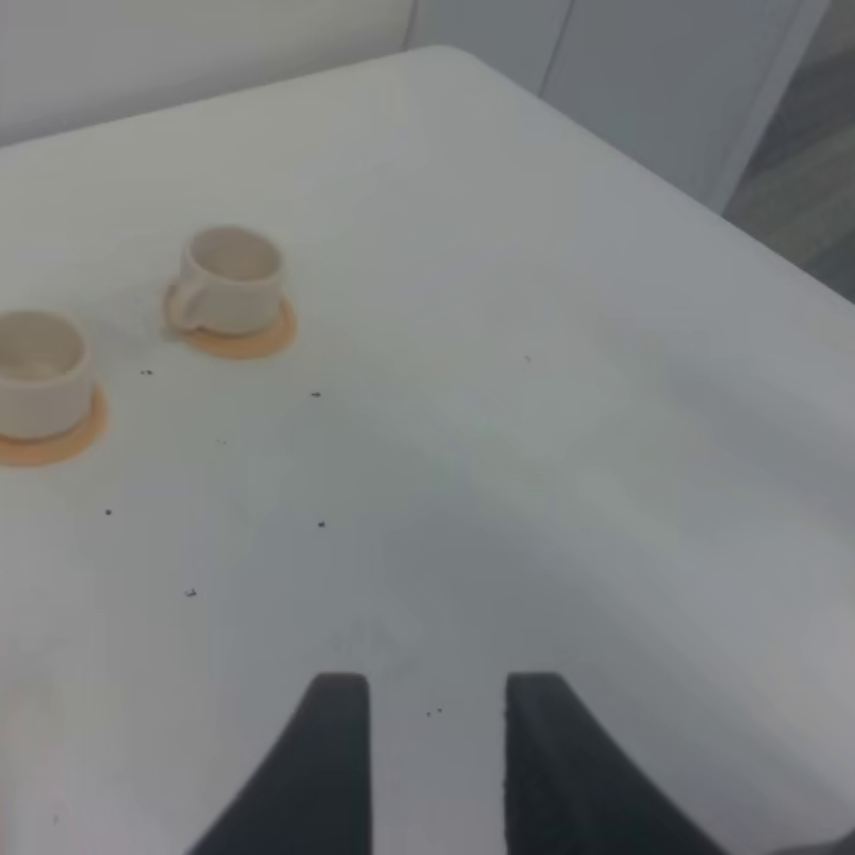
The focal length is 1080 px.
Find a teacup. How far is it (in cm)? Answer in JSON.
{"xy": [22, 387], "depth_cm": 48.2}
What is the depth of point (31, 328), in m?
0.522
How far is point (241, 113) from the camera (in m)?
0.727
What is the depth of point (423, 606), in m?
0.499
